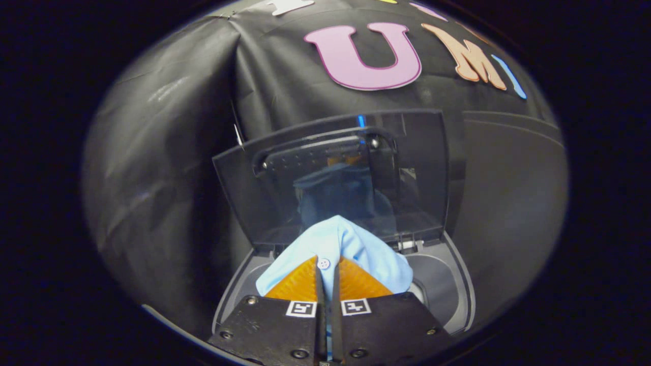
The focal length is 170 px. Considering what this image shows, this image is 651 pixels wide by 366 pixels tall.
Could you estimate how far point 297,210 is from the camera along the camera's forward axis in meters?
0.231

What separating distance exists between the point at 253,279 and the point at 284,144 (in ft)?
0.818

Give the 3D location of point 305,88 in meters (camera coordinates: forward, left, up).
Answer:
(0.373, 0.067, 0.319)

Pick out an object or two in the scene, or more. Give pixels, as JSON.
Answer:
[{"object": "grey washing machine", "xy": [457, 284]}]

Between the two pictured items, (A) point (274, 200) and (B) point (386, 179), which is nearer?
(B) point (386, 179)

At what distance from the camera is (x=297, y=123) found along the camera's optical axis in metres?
0.422

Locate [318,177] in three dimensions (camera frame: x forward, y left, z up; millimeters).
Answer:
(206, 14, 17)

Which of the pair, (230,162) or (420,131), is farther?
(230,162)

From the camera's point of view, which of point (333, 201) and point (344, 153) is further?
point (333, 201)

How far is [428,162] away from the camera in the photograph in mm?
181

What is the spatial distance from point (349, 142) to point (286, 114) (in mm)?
324

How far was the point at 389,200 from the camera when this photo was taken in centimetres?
20.6

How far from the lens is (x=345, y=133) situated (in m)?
0.180

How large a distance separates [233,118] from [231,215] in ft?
1.034

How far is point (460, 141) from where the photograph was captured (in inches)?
14.01

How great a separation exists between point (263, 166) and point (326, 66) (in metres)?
0.372

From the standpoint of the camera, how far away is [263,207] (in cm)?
23.9

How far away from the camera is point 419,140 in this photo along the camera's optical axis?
0.568 feet
